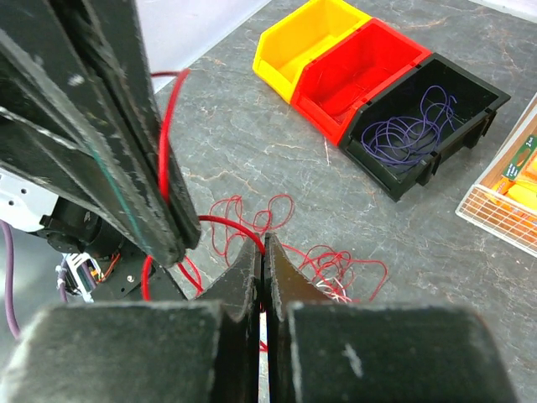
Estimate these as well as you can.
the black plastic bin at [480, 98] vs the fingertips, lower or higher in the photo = higher
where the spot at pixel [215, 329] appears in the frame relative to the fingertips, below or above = below
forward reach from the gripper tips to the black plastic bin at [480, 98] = 0.290 metres
